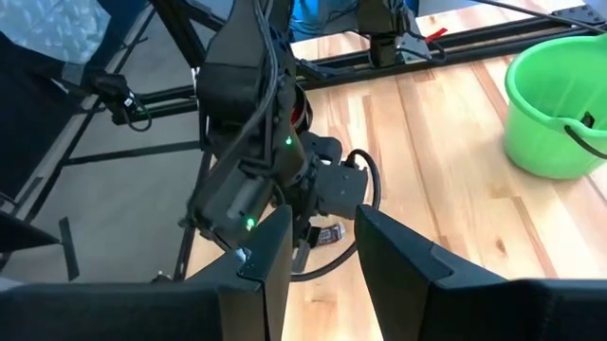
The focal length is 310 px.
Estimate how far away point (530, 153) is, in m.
0.40
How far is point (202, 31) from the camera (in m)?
0.56
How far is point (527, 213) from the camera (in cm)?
40.7
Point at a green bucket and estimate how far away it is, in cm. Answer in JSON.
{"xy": [555, 138], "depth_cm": 34.5}
